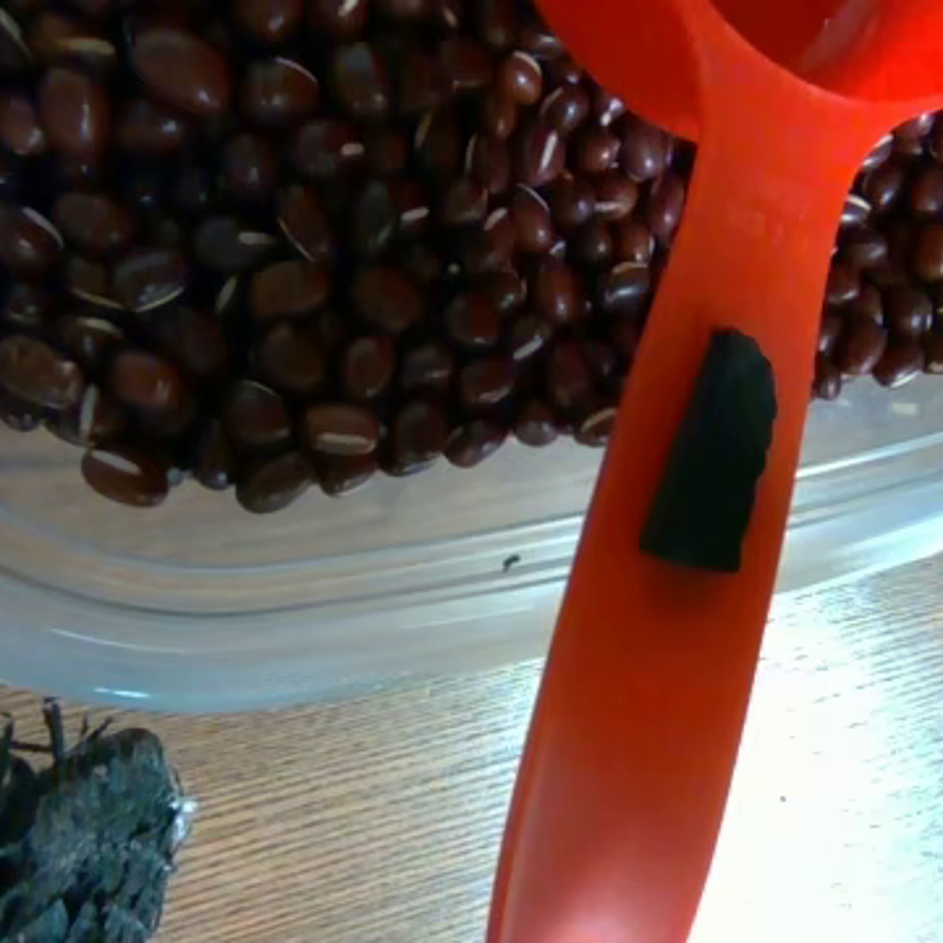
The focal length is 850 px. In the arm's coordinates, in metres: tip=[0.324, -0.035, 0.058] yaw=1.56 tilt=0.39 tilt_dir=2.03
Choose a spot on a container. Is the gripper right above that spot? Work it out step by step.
Container: pixel (402, 561)
Going straight down, the gripper lands at: (463, 572)
Offset right in the image ≈ -0.011 m
Offset up in the image ≈ 0.003 m
Image right, in the arm's axes = (cos(yaw), sin(yaw)) = (cos(1.56), sin(1.56)) = (0.011, 1.000)
Image up, in the arm's axes = (-sin(yaw), cos(yaw)) = (-1.000, 0.011)
Move = offset right · image right + offset up · image up = -0.011 · (0.011, 1.000) + 0.003 · (-1.000, 0.011) = (-0.003, -0.011) m
Target = tip + move = (0.324, -0.035) + (-0.003, -0.011) = (0.321, -0.046) m
Distance to move = √((-0.003)² + (-0.011)²) = 0.011 m
Lined up (within 0.02 m)? 0.011 < 0.02, so yes
